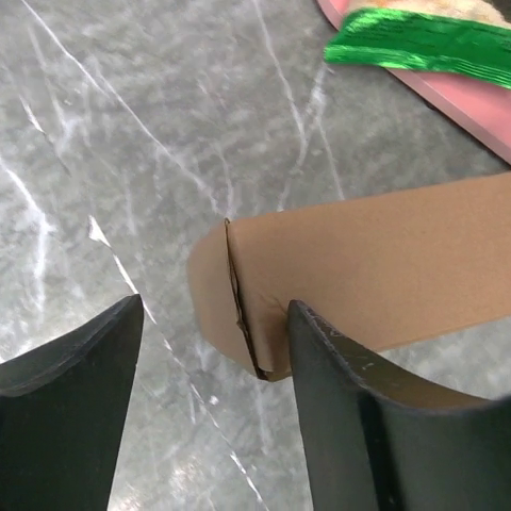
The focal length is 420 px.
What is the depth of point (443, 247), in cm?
17.6
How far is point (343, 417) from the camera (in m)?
0.076
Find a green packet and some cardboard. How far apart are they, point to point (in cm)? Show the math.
Green packet: pixel (483, 39), depth ≈ 32.4 cm
Cardboard: pixel (400, 268), depth ≈ 17.1 cm
Offset across the image ≈ 21.8 cm
Depth offset = 32.4 − 17.1 = 15.3 cm
Distance = √(offset across the image² + depth offset²) = √(21.8² + 15.3²) = 26.6 cm
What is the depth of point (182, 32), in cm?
37.1
